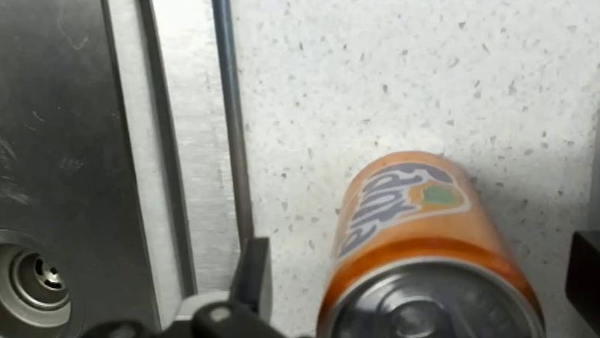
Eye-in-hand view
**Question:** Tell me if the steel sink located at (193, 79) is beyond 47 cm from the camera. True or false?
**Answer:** False.

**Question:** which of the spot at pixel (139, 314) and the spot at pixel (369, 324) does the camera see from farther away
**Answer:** The spot at pixel (139, 314).

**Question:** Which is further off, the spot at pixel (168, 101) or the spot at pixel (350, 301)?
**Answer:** The spot at pixel (168, 101).

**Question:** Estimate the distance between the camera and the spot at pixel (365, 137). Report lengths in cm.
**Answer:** 22.2 cm.

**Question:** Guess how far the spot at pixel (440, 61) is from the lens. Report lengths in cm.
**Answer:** 21.1 cm.

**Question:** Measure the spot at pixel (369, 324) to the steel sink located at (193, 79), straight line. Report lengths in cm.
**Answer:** 13.0 cm.

